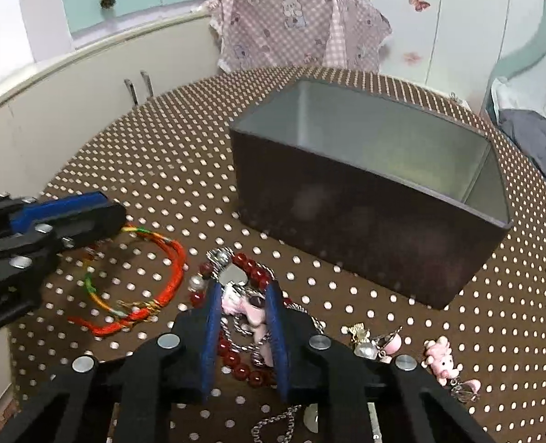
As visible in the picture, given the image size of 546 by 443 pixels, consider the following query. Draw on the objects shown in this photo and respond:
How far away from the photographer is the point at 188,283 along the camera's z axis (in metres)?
0.146

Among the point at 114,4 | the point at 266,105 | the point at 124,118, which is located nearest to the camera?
the point at 266,105

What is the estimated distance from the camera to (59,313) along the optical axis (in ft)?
0.415

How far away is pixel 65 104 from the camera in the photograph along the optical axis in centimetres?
50.7

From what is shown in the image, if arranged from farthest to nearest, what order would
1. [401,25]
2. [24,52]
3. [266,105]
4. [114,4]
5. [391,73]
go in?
[391,73] > [401,25] > [24,52] > [114,4] > [266,105]

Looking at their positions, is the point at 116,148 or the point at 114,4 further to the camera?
the point at 114,4

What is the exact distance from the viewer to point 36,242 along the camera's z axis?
7.6 cm

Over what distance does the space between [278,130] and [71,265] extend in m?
0.165

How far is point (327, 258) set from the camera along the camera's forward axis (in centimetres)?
15.5

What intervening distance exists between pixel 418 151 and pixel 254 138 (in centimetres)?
12.0

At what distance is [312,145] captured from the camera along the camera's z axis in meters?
0.217

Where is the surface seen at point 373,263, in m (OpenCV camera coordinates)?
(0.052, 0.021, 0.138)

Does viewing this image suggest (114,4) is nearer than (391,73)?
Yes

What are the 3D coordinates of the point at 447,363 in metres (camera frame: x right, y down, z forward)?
(0.087, 0.068, 0.106)

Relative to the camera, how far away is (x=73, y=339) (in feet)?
0.380

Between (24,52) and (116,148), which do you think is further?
(24,52)

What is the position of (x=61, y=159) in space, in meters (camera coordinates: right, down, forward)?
(-0.529, -0.158, 0.557)

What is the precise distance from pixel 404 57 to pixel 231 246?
1609mm

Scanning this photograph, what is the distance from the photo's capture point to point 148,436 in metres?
0.038

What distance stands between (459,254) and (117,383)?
0.437 feet

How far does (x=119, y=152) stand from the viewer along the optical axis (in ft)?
0.781

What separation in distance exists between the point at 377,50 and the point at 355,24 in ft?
0.844
